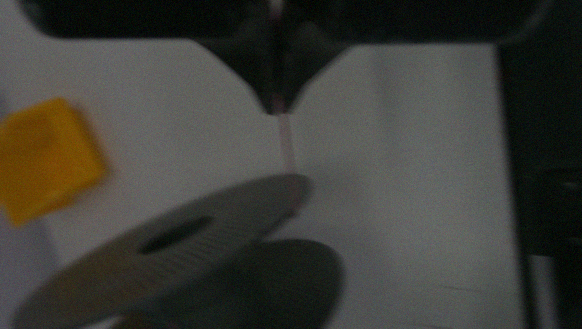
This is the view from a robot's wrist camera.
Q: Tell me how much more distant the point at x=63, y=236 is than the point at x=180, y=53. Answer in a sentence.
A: The depth of the point at x=63, y=236 exceeds that of the point at x=180, y=53 by 22.3 cm.
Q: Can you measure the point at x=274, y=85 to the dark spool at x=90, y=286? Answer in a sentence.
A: From the point at x=274, y=85 to the dark spool at x=90, y=286 it is 14.5 cm.
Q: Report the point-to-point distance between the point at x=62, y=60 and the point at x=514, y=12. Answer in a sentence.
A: The actual distance between the point at x=62, y=60 and the point at x=514, y=12 is close to 56.8 cm.
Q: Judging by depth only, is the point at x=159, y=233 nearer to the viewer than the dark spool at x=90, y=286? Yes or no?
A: no
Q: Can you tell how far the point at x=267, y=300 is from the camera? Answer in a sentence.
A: The point at x=267, y=300 lies at roughly 22.2 cm from the camera.
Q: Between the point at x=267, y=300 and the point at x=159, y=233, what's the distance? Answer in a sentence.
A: The distance of the point at x=267, y=300 from the point at x=159, y=233 is about 8.3 cm.
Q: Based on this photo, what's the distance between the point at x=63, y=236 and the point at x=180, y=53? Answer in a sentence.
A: In the real scene, the point at x=63, y=236 and the point at x=180, y=53 are separated by 43.0 cm, point to point.
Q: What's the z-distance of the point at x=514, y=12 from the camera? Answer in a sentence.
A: In camera coordinates, the point at x=514, y=12 has a depth of 3.2 cm.
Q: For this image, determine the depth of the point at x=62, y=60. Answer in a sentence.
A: From the viewpoint of this photo, the point at x=62, y=60 is 46.7 cm away.
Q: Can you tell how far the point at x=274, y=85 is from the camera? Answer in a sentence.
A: From where the picture was taken, the point at x=274, y=85 is about 10.7 cm away.
